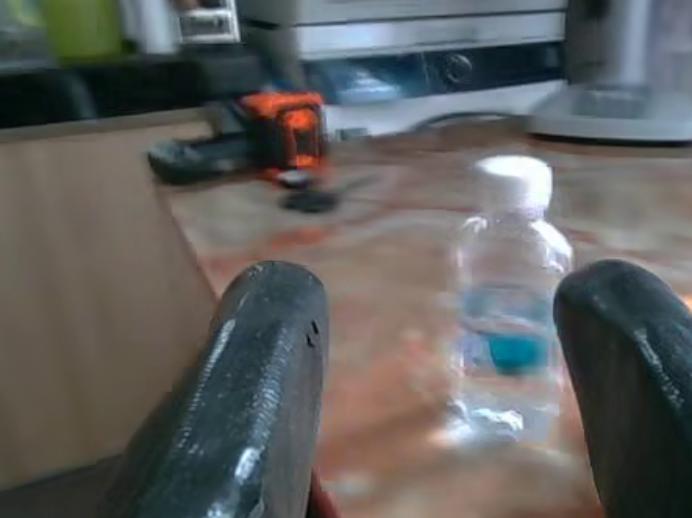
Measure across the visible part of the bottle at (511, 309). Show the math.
Physical size ≈ 14.0 cm
Edges: (508, 438), (515, 156)
Size in pixels = √((515 - 508)² + (438 - 156)²) = 282 px
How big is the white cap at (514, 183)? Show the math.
Physical size ≈ 3.1 cm
Edges: (479, 182), (551, 185)
Size in pixels = √((551 - 479)² + (185 - 182)²) = 72 px
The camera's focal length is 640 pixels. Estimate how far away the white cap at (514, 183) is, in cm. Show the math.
Distance = focal length × physical size / size in pixels = 640 × 3.1 / 72 = 27.6 cm
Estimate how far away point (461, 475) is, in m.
0.308
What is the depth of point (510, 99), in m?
1.085
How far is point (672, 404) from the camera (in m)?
0.066
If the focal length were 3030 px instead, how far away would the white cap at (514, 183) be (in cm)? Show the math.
Distance = focal length × physical size / size in pixels = 3030 × 3.1 / 72 = 130.5 cm
